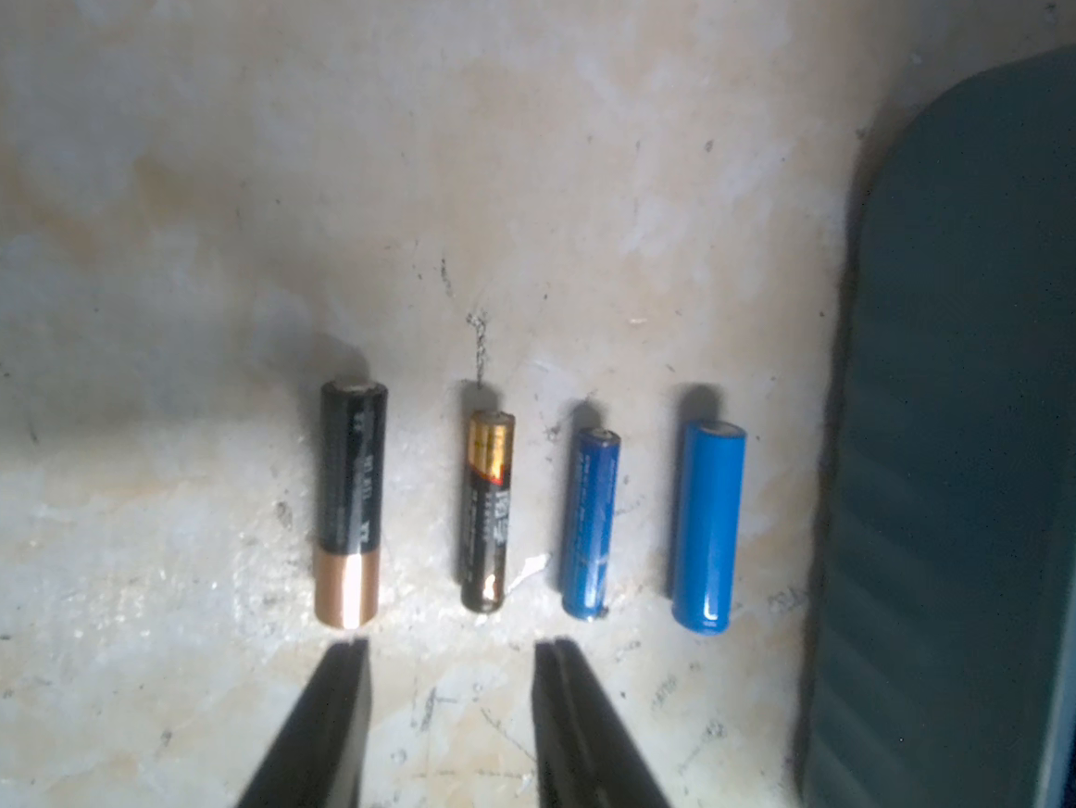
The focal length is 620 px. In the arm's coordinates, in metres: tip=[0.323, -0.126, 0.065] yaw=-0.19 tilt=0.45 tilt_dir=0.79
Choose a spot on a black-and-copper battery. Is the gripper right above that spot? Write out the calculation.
Black-and-copper battery: pixel (351, 491)
Where the gripper would land: (415, 526)
Offset right in the picture ≈ -0.015 m
Offset up in the picture ≈ 0.013 m
Picture right, in the arm's axes = (cos(yaw), sin(yaw)) = (cos(-0.19), sin(-0.19)) = (0.982, -0.189)
Picture up, in the arm's axes = (-sin(yaw), cos(yaw)) = (0.189, 0.982)
Move = offset right × picture right + offset up × picture up = -0.015 × (0.982, -0.189) + 0.013 × (0.189, 0.982) = (-0.012, 0.016) m
Goal = tip + move = (0.323, -0.126) + (-0.012, 0.016) = (0.311, -0.110) m
Length of the move = √((-0.012)² + 0.016²) = 0.02000 m
Lined up (within 0.02 m)? 0.02000 ≥ 0.02, so no
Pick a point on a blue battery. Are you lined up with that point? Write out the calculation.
Blue battery: pixel (708, 521)
Where the gripper would land: (415, 526)
Offset right in the picture ≈ 0.071 m
Offset up in the picture ≈ -0.002 m
Picture right, in the arm's axes = (cos(yaw), sin(yaw)) = (cos(-0.19), sin(-0.19)) = (0.982, -0.189)
Picture up, in the arm's axes = (-sin(yaw), cos(yaw)) = (0.189, 0.982)
Move = offset right × picture right + offset up × picture up = 0.071 × (0.982, -0.189) + (-0.002) × (0.189, 0.982) = (0.069, -0.015) m
Goal = tip + move = (0.323, -0.126) + (0.069, -0.015) = (0.392, -0.141) m
Length of the move = √(0.069² + (-0.015)²) = 0.071 m
Lined up (within 0.02 m)? 0.071 ≥ 0.02, so no
